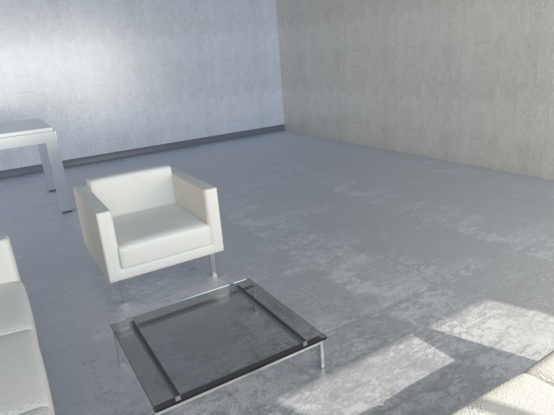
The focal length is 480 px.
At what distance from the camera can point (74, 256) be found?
3.70 metres

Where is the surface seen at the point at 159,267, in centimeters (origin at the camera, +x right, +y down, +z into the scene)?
(-73, 37, 297)

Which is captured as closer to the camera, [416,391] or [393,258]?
[416,391]

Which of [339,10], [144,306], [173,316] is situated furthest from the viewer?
[339,10]

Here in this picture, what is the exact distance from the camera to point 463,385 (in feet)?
6.62

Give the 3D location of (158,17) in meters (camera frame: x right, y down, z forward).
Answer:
(-1.76, -2.83, 7.12)

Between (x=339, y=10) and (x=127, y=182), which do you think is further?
(x=339, y=10)

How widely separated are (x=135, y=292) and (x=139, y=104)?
4.87 metres

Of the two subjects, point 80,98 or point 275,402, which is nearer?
point 275,402

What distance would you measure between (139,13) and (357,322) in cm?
612

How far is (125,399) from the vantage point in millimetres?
2089

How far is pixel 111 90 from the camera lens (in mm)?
7028

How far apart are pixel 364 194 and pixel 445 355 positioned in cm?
257

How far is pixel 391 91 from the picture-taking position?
245 inches

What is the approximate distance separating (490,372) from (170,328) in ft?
4.75

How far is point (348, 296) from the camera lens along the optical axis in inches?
110

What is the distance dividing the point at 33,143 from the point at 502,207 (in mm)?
4259

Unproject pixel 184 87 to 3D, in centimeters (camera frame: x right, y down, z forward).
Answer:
(-146, -190, 758)

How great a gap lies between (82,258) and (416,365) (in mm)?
2608

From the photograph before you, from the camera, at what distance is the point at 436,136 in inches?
227

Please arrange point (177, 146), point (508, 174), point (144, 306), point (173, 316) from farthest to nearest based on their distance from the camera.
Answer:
point (177, 146) > point (508, 174) > point (144, 306) > point (173, 316)

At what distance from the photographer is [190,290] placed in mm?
3012

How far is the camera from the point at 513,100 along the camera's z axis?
4.82m
